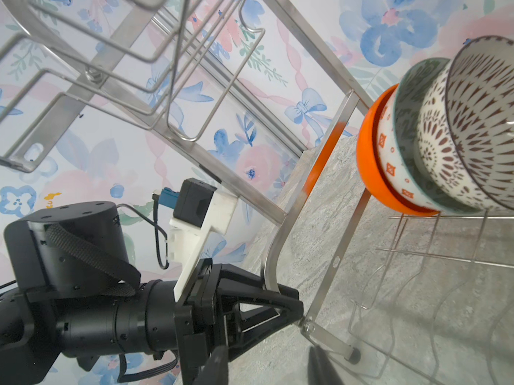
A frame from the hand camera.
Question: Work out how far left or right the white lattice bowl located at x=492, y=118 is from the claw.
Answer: Right: 0.19m

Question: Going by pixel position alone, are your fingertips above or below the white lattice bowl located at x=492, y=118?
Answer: Below

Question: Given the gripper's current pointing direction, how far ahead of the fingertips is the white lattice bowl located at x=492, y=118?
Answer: 0.15m

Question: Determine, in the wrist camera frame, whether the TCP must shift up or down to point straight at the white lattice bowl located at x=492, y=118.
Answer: Up

